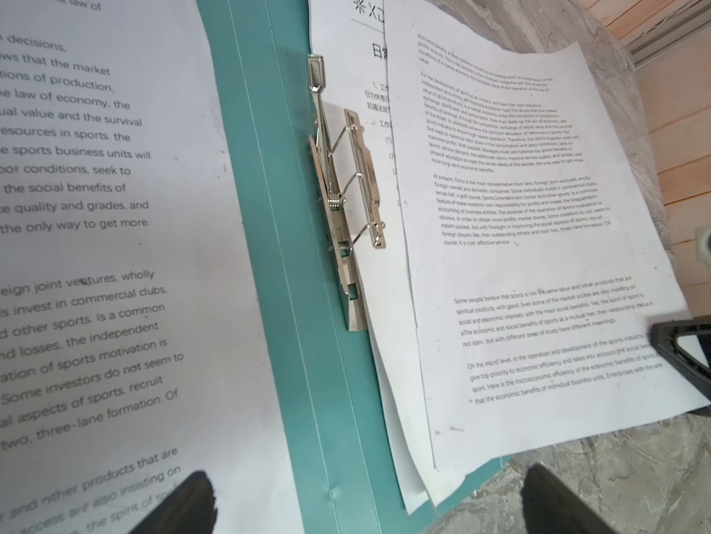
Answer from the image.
### Seen by the camera, which item is not farther left, the teal folder seen at (266, 235) or the bold heading seen at (380, 53)?
The bold heading.

### If I put my fingers on the left side of the bold heading seen at (380, 53), from the camera's view, are they between the bold heading seen at (380, 53) and the teal folder seen at (266, 235)?
Yes.

